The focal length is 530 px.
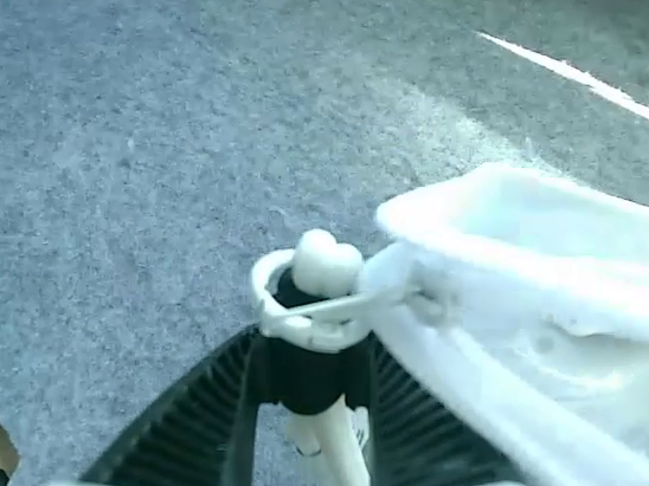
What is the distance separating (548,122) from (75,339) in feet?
0.863

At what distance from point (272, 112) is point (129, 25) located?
13.4 cm

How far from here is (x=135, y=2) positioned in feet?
1.234

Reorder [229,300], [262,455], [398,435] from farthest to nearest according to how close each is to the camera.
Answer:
[229,300] > [262,455] > [398,435]

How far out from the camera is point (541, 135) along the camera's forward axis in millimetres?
289

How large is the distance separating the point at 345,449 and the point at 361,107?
22.3 centimetres

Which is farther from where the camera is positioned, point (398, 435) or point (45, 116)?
point (45, 116)

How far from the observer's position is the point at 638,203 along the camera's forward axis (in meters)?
0.261

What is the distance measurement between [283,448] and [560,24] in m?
0.313

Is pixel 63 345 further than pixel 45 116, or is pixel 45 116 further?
pixel 45 116

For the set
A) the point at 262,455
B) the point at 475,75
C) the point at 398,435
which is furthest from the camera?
the point at 475,75

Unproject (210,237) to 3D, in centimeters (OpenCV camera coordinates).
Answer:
(-5.5, -0.3, 26.0)

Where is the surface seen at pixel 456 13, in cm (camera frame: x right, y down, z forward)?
(8.9, -15.5, 35.5)

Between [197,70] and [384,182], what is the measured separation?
0.475 feet

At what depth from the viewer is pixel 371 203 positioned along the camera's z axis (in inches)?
10.50

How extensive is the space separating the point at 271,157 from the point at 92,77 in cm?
13.4

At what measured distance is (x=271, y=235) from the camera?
259 millimetres

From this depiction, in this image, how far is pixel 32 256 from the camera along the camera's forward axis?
260mm

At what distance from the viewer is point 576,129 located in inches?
11.43

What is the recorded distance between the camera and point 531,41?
33.5 centimetres

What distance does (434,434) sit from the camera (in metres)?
0.088

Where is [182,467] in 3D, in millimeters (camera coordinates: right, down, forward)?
(-21, 34, 82)

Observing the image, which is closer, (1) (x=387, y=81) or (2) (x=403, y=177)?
(2) (x=403, y=177)
